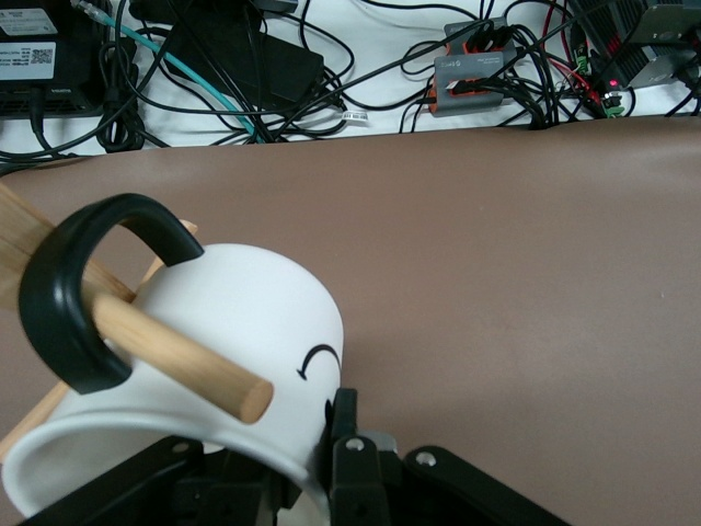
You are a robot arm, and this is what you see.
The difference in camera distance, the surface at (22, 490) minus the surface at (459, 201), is -0.384 m.
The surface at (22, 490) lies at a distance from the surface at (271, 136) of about 0.444 m.
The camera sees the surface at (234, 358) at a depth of 0.122 m.
